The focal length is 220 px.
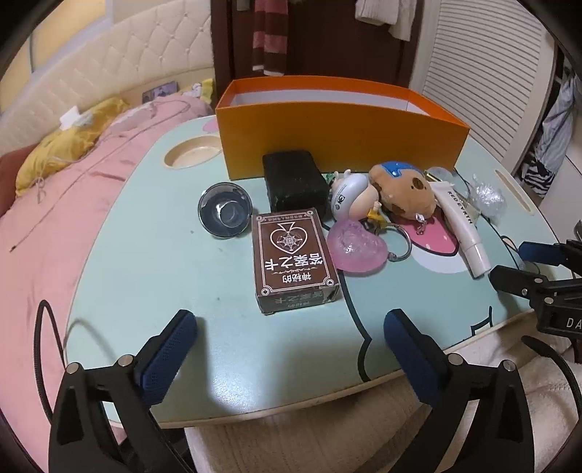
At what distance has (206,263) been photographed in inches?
5.27

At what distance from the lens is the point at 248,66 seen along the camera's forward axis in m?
0.60

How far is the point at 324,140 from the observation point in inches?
6.30

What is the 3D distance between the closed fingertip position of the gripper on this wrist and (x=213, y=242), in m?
0.07

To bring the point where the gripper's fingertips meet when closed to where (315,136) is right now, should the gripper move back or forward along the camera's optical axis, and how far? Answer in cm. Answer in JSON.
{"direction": "forward", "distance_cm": 2.6}

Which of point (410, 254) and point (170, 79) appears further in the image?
point (170, 79)

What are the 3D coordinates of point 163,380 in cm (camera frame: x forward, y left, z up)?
(6.7, 5.1, -5.3)

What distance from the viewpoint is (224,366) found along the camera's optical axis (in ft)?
0.32

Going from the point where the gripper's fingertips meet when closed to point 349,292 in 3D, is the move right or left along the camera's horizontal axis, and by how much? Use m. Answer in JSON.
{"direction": "right", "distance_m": 0.033}

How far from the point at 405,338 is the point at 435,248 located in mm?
90

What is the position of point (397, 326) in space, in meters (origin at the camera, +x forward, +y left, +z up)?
(0.089, -0.049, -0.036)

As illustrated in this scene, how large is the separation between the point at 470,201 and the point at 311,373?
0.21 m

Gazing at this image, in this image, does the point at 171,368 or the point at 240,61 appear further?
the point at 240,61

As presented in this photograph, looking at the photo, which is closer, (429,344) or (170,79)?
(429,344)

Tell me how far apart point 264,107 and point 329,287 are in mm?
125

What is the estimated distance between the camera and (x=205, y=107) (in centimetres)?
55.9

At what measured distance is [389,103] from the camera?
0.780 ft

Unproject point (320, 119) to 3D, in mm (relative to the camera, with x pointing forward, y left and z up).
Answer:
(145, -22, 94)

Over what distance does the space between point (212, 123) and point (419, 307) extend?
325 mm

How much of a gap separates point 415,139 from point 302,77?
14.8cm

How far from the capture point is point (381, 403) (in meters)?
0.09

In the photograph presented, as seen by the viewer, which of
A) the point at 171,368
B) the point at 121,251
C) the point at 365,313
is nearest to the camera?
the point at 171,368

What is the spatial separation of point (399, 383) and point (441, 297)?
60 mm

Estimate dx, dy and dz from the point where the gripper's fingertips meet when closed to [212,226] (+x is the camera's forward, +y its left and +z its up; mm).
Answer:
(7, 50, 48)

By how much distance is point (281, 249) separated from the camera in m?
0.11

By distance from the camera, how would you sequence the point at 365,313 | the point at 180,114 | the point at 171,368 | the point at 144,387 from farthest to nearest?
the point at 180,114, the point at 365,313, the point at 171,368, the point at 144,387

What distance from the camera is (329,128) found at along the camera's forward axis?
151 mm
